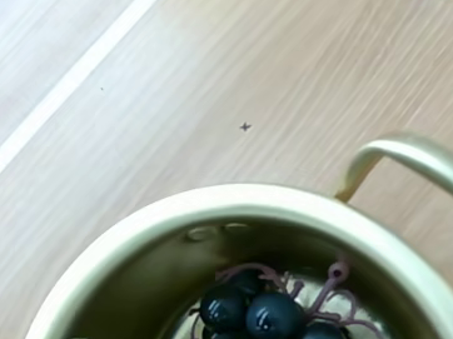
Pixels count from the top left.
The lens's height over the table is 22.2 centimeters.
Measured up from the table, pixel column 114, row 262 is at 7.0 centimeters.
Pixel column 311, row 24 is 0.0 centimeters above the table.
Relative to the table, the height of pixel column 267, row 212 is 7.1 centimeters.
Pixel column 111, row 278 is 6.7 centimeters above the table.
